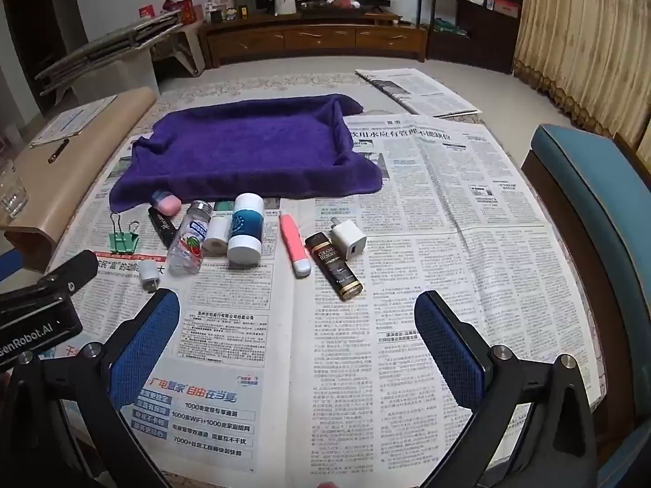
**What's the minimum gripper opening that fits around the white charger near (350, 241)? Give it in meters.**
0.031 m

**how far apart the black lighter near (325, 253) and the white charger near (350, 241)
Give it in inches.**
1.2 in

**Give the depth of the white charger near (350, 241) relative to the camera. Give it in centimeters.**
27.3 cm

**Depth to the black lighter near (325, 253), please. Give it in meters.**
0.283 m

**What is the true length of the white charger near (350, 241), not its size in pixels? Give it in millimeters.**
48 mm

